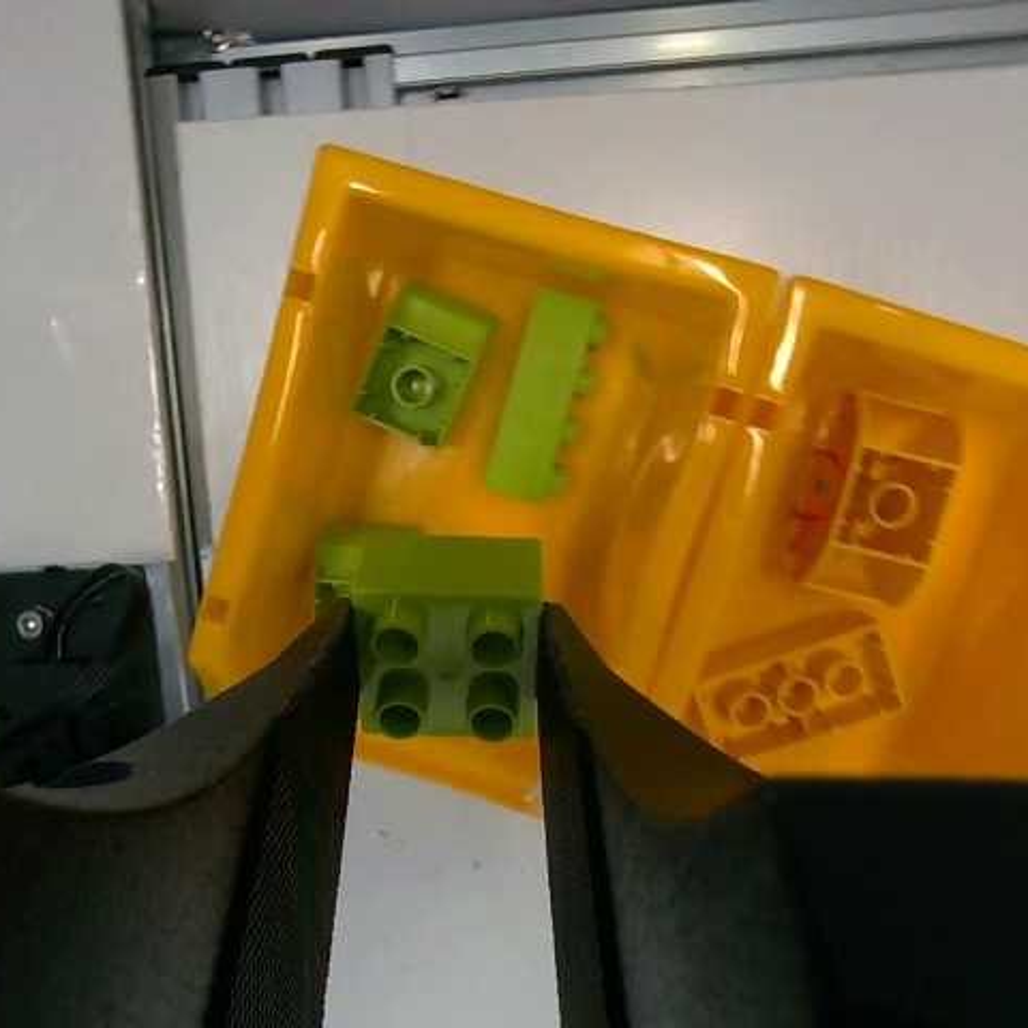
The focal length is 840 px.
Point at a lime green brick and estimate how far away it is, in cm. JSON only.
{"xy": [564, 326], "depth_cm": 25.0}
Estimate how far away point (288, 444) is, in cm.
22.0
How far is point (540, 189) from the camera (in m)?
0.278
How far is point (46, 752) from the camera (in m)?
0.310
